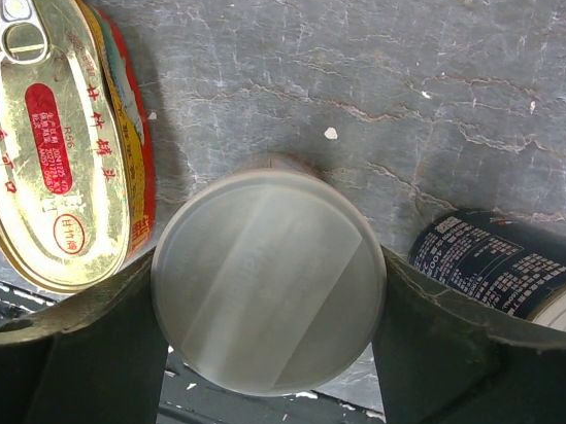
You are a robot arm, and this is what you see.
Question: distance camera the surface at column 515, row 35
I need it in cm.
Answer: 21.4 cm

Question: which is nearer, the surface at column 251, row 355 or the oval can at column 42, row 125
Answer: the surface at column 251, row 355

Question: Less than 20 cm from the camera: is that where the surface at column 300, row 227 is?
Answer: yep

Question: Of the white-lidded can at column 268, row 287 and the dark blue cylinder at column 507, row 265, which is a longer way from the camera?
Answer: the dark blue cylinder

